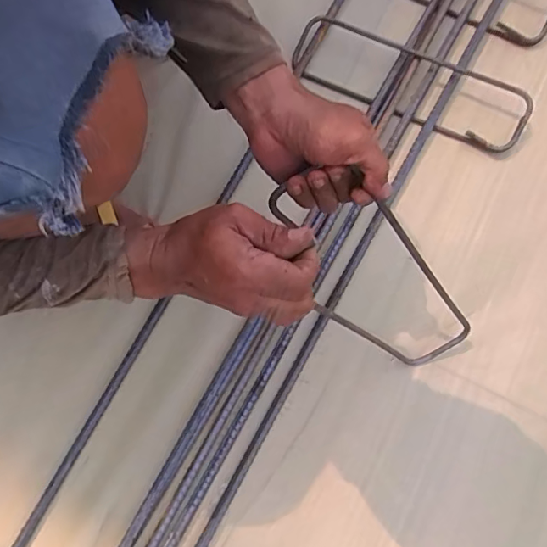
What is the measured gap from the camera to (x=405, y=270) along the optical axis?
0.603m

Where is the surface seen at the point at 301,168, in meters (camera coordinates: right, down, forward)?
(0.021, -0.080, 0.381)

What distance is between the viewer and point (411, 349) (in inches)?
22.93

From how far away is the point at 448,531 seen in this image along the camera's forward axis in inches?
21.51

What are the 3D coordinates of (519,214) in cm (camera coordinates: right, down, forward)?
(31.3, -7.5, 64.6)

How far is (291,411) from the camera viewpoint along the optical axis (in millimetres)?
568

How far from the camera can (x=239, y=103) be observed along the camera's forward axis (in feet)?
1.207

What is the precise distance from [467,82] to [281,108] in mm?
424

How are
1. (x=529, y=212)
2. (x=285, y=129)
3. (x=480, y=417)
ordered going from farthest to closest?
(x=529, y=212) > (x=480, y=417) > (x=285, y=129)

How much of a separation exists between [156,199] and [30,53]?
41.1cm

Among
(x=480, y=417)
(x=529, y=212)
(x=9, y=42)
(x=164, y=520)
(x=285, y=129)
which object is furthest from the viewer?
(x=529, y=212)

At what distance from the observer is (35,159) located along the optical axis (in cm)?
21.7

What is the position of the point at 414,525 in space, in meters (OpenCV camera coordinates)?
(0.152, 0.272, 0.545)

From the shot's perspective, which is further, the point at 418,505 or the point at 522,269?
the point at 522,269

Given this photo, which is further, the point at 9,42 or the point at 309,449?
the point at 309,449

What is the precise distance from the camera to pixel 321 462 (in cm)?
56.0

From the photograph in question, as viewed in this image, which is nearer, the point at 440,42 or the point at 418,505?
the point at 418,505

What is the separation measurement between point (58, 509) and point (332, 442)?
0.306 metres

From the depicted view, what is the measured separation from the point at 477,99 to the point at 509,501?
19.44 inches

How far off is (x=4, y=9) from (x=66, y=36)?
2.4 cm

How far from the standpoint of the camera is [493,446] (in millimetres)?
576

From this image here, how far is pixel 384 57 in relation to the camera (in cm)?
66.5

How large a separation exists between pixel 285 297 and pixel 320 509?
33.3cm
